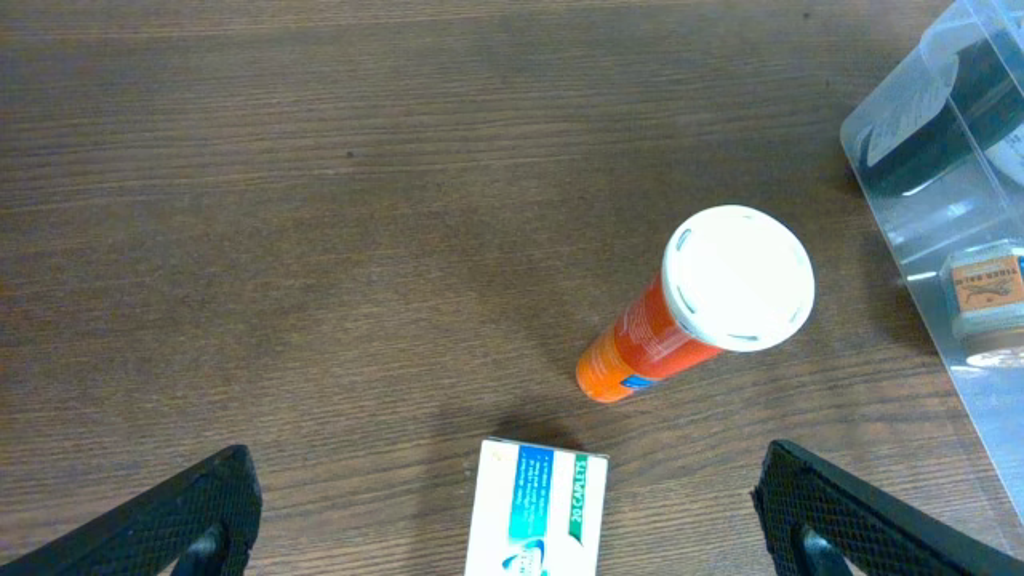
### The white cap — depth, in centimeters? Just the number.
11.7

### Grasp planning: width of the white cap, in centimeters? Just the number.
3.5

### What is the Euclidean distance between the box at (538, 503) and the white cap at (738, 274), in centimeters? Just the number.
12.5

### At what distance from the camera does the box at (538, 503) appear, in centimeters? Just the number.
19.9

